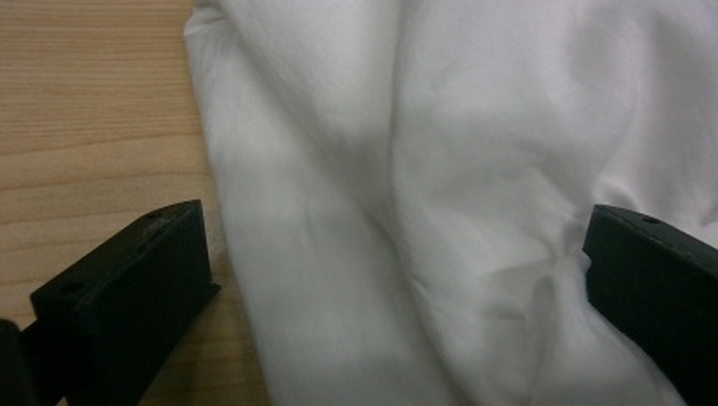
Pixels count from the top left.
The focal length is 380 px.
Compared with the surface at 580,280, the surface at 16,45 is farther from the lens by 3.8 centimeters.
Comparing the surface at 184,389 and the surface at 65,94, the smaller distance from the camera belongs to the surface at 184,389.
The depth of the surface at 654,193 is 11.0 centimeters.
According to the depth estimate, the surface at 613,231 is 8.2 centimeters from the camera.
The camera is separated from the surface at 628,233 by 7.8 centimeters.
